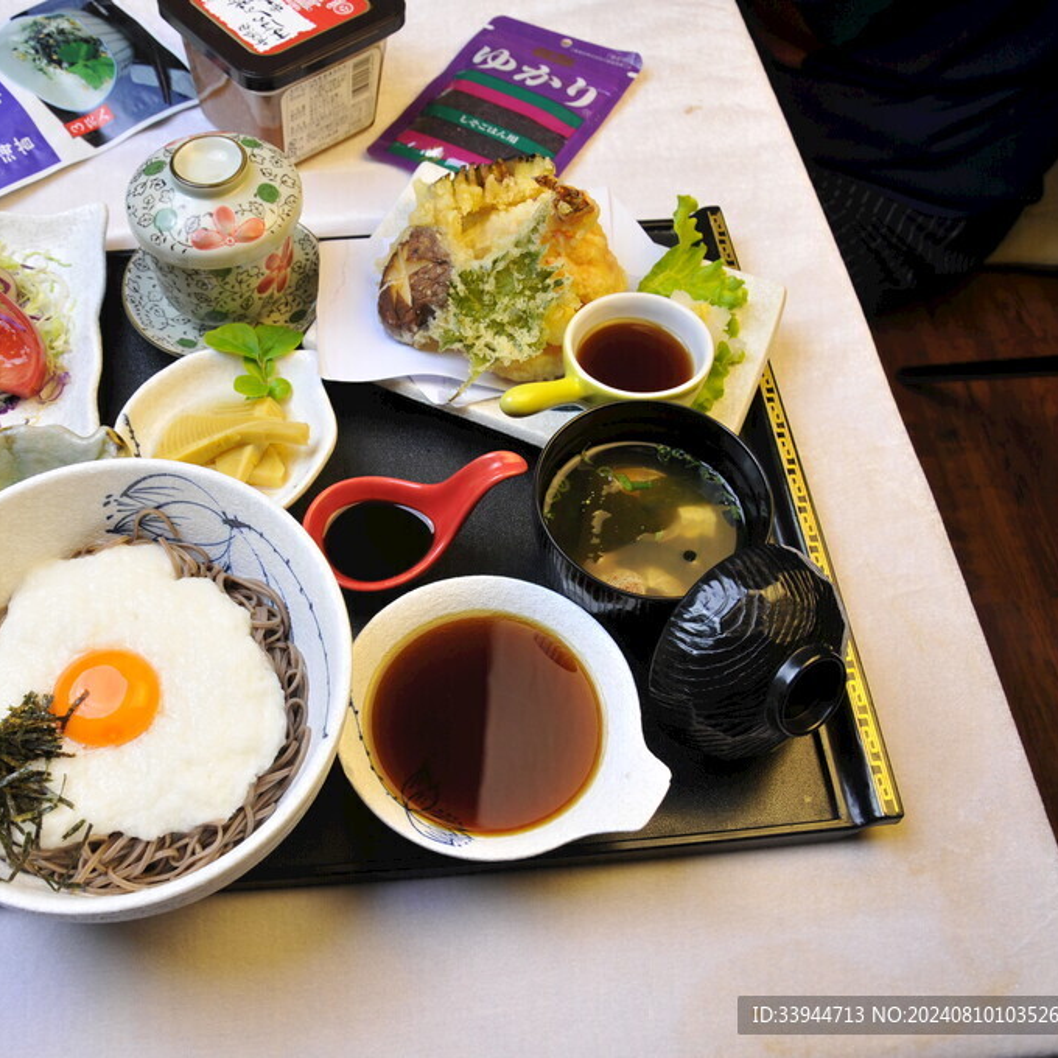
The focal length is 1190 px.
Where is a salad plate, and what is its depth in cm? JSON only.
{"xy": [7, 251], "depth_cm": 66.7}
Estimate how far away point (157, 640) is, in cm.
47.5
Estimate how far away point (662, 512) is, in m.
0.54
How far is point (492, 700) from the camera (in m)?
0.51
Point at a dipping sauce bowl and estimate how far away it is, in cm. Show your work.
Location: (497, 724)
Endpoints: (353, 669), (669, 784)
Apparent size = sqrt((669 - 353)^2 + (784 - 669)^2) = 336 px
Real size: about 13.9 cm
Depth = focal length * real size / apparent size = 1190 * 13.9 / 336 = 49.2 cm
